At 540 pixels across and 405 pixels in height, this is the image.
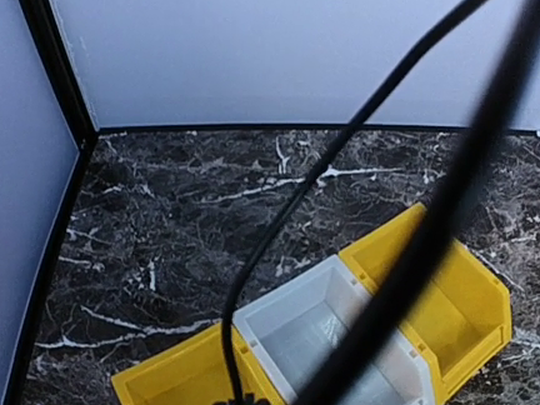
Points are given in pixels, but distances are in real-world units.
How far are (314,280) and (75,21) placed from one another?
46.6 cm

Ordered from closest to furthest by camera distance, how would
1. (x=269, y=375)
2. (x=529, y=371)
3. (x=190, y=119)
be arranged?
(x=269, y=375), (x=529, y=371), (x=190, y=119)

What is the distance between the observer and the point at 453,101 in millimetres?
634

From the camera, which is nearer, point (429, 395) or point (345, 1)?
point (429, 395)

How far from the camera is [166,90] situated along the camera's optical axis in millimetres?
622

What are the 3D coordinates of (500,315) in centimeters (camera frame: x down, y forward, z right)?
(11.7, 39.3, 24.0)

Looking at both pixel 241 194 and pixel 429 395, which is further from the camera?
pixel 241 194

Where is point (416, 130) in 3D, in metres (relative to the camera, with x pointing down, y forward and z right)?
(-0.111, 0.642, 0.232)

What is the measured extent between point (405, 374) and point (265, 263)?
0.207m

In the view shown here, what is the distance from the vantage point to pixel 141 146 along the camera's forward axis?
0.622 meters

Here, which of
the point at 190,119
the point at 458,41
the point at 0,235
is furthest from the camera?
the point at 190,119

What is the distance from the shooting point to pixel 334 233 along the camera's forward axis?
0.526 m

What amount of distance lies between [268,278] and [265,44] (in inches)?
12.30

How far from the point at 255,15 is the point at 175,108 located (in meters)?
0.204

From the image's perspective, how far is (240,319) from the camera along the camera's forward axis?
0.373 m

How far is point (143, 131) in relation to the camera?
2.103 ft

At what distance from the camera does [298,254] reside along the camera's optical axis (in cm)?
50.7

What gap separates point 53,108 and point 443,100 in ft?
1.987

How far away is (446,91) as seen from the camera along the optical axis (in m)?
0.619

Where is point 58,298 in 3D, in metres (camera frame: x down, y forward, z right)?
(0.117, 0.465, -0.253)

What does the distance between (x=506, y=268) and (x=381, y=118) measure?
12.04 inches

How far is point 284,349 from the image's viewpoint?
431 mm

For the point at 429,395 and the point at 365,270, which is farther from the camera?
the point at 365,270
